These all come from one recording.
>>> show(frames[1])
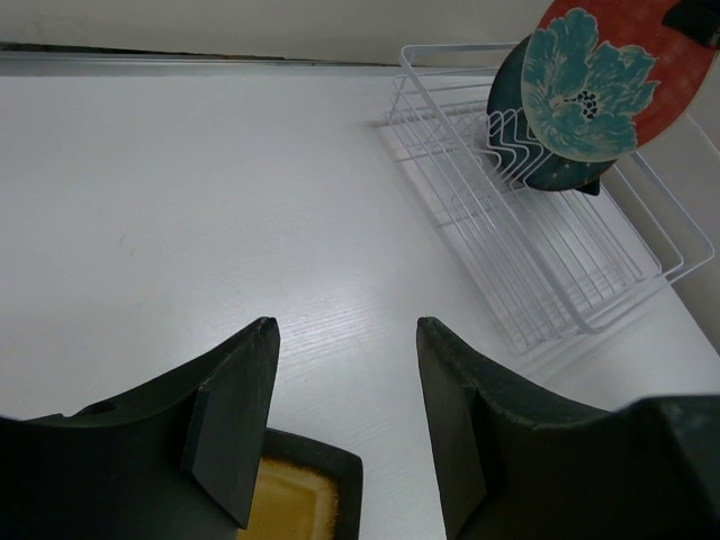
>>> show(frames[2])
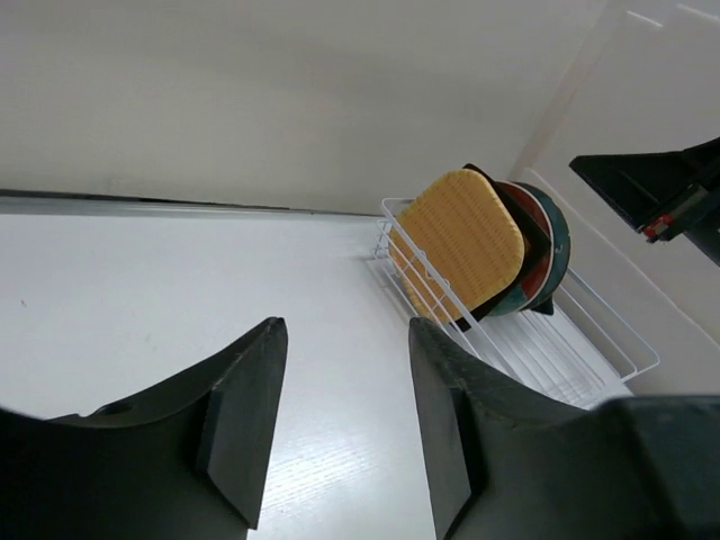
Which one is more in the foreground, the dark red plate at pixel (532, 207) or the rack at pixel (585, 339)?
The dark red plate.
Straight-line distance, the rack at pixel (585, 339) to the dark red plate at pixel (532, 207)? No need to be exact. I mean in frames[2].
Approx. 14 inches.
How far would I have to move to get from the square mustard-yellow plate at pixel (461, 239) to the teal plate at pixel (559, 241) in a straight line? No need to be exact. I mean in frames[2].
Approx. 6 inches.
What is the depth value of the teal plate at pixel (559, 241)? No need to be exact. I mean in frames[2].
Approx. 25 inches.
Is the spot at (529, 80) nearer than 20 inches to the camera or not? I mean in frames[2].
No.
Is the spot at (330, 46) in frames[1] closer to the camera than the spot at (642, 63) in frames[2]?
Yes.
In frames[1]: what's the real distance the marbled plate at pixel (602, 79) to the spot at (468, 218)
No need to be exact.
Approx. 9 inches.
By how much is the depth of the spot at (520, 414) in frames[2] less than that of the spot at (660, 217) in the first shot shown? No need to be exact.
27 inches.
